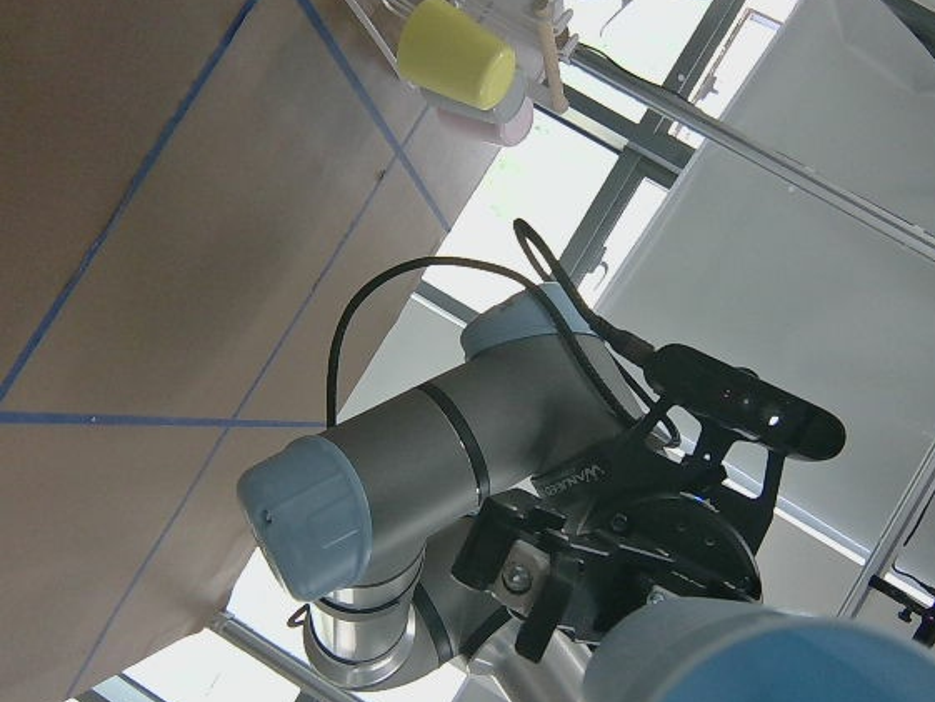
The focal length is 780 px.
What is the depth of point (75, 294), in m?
0.571
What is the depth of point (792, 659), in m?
0.232
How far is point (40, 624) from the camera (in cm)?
78.4
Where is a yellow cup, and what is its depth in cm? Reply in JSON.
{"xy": [450, 55], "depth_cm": 65.4}
